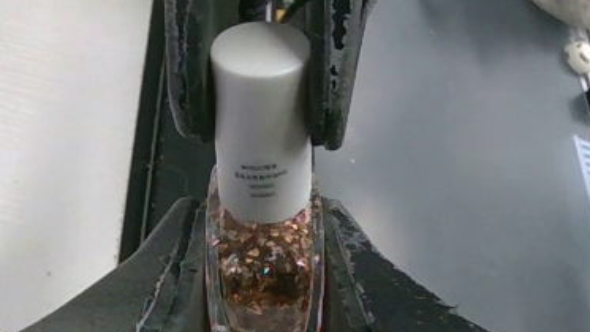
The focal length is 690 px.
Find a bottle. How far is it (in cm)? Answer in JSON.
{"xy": [263, 203], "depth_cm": 11.5}
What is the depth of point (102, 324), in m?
0.08
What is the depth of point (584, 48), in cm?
82.4
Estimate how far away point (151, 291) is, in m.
0.09
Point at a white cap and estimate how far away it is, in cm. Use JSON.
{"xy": [258, 49], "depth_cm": 10.4}
